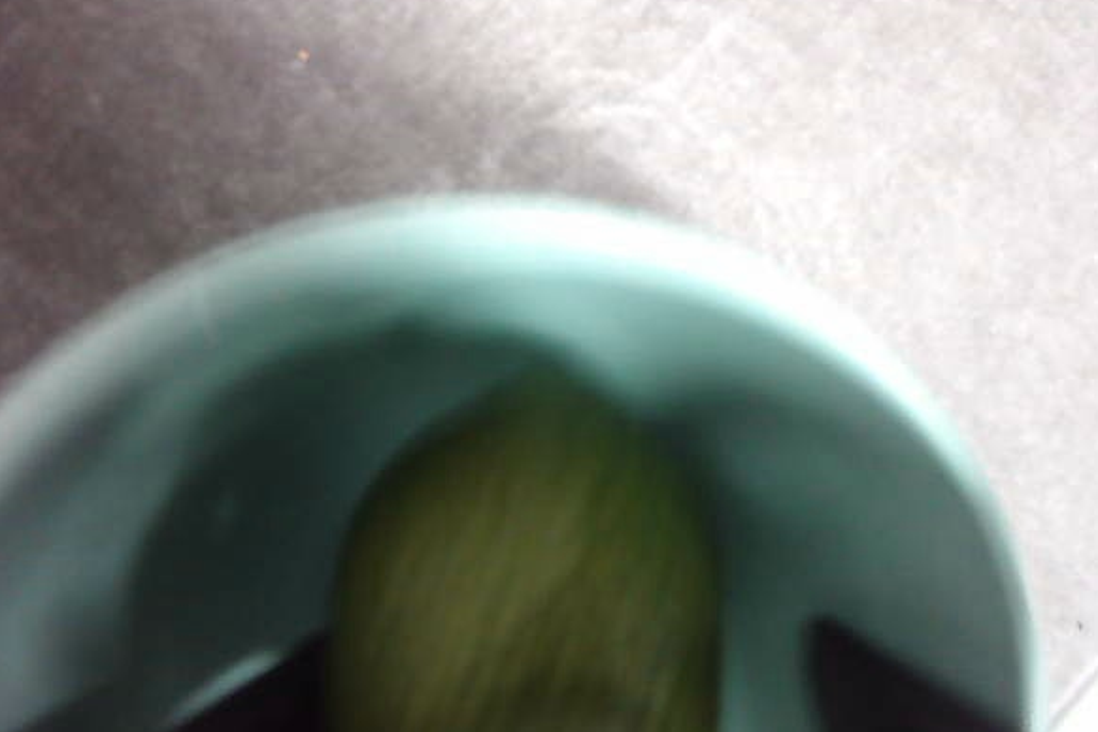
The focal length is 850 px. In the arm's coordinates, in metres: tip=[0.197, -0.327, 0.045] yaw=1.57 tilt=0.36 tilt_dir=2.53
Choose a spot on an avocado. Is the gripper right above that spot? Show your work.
Avocado: at (531, 648)
Going straight down, the gripper lands at: (587, 646)
Offset right in the image ≈ -0.013 m
Offset up in the image ≈ 0.010 m
Image right, in the arm's axes = (cos(yaw), sin(yaw)) = (cos(1.57), sin(1.57)) = (0.001, 1.000)
Image up, in the arm's axes = (-sin(yaw), cos(yaw)) = (-1.000, 0.001)
Move = offset right * image right + offset up * image up = -0.013 * (0.001, 1.000) + 0.010 * (-1.000, 0.001) = (-0.010, -0.013) m
Target = tip + move = (0.197, -0.327) + (-0.010, -0.013) = (0.187, -0.340) m
Distance to move = sqrt((-0.010)^2 + (-0.013)^2) = 0.016 m
Lined up (within 0.02 m)? 0.016 < 0.02, so yes
